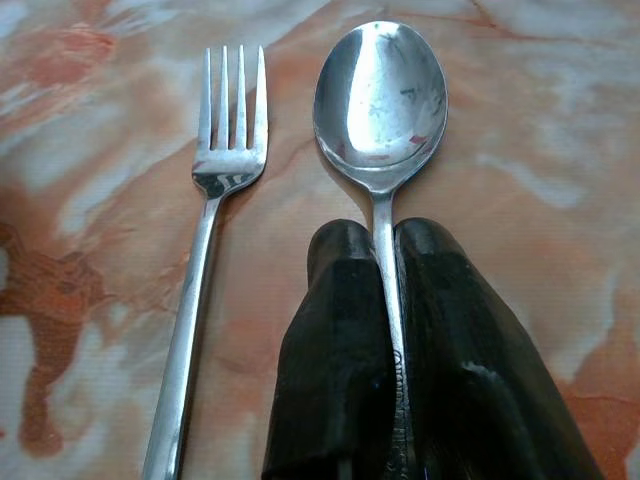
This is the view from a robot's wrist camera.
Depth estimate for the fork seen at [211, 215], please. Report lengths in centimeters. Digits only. 11.8
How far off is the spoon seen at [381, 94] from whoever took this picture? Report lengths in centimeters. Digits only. 13.1
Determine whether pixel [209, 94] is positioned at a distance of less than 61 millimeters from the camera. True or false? False.
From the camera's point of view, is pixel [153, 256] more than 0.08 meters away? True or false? True.
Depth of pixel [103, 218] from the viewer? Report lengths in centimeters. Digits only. 12.5
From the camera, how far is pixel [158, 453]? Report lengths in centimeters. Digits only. 8.7
